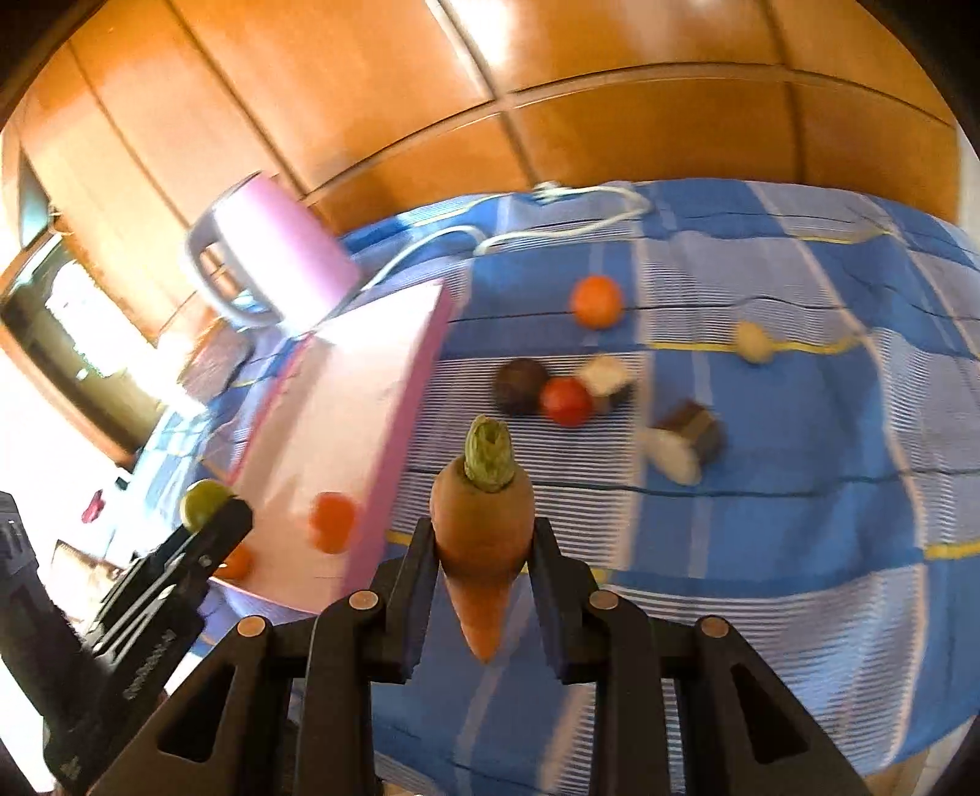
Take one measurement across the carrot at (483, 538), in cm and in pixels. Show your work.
Real size: about 2.8 cm
Edges: (436, 548), (533, 528)
Size in pixels = sqrt((533 - 436)^2 + (548 - 528)^2) = 99 px
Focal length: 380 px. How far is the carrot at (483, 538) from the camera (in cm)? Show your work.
Distance = focal length * real size / size in pixels = 380 * 2.8 / 99 = 10.7 cm
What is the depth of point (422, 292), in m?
0.337
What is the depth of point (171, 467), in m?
0.503
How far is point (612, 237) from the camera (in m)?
0.315
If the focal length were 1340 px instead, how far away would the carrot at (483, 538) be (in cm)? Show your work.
Distance = focal length * real size / size in pixels = 1340 * 2.8 / 99 = 37.9 cm
